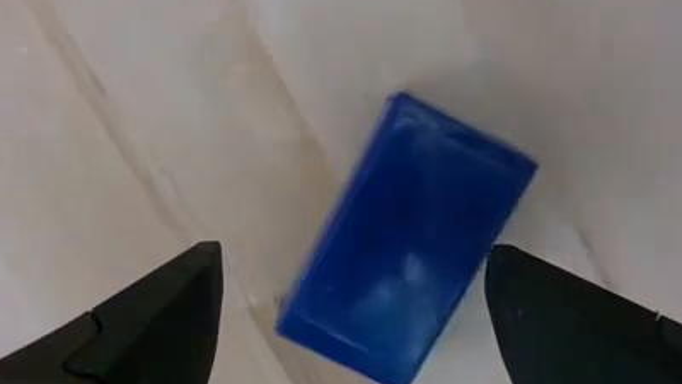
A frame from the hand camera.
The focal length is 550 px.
- Is the blue rectangular block's width under 1.6 centimeters?
= no
- Along its longest axis, how long is the blue rectangular block (centimeters)? A rough figure will do. Leave out the unit.
= 6
